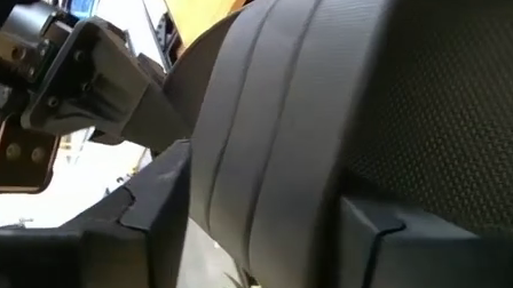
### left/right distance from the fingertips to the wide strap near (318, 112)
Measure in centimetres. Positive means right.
1.3

